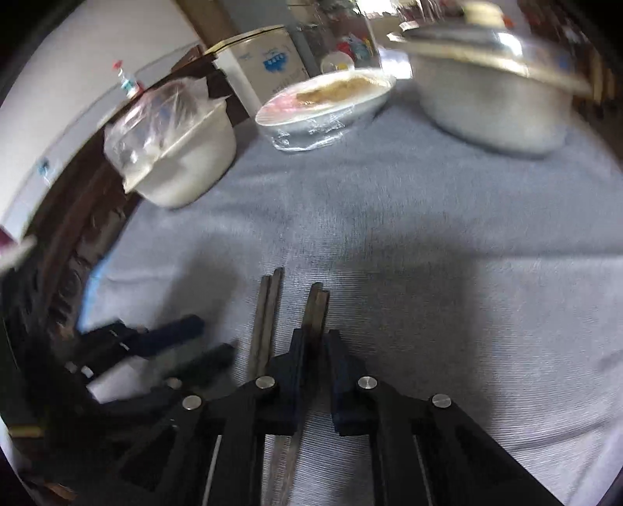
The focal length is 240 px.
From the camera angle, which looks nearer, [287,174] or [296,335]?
[296,335]

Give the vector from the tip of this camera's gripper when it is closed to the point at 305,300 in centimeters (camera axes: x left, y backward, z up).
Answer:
(0.7, -1.3, 2.1)

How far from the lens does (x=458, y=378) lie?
0.093 metres

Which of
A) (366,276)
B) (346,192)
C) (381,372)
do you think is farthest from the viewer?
(346,192)

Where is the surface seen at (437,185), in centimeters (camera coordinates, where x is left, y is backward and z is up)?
(-9.0, -15.1, 6.5)

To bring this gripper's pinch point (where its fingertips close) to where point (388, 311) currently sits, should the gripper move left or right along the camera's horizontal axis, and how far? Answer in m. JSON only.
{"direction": "right", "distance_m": 0.037}

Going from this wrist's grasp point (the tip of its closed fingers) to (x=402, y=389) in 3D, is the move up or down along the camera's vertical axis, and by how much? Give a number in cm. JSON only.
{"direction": "down", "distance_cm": 1.9}

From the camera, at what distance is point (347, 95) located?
0.801 feet

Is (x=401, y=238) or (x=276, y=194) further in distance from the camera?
(x=276, y=194)

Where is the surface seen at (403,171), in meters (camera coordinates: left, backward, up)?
(-0.070, -0.168, 0.081)

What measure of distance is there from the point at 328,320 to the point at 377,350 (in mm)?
32

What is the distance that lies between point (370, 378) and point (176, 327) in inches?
5.17

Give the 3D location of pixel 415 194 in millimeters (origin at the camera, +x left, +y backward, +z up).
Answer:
(-71, -154, 57)

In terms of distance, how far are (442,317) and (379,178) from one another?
0.117 m

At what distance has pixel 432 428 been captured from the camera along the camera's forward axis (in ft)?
0.195

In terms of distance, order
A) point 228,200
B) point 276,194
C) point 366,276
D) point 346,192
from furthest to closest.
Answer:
point 228,200 → point 276,194 → point 346,192 → point 366,276

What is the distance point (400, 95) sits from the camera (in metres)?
0.243

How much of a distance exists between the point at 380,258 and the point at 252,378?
0.104m

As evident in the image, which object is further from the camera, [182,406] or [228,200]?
[228,200]

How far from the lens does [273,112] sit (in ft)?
0.859

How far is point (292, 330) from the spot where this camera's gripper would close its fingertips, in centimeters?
1.7

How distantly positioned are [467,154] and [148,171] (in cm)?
30.9

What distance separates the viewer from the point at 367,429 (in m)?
0.068

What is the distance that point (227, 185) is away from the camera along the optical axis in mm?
251

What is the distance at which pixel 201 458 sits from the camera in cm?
4.9

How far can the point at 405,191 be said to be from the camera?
158 millimetres

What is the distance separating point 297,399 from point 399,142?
0.218 metres
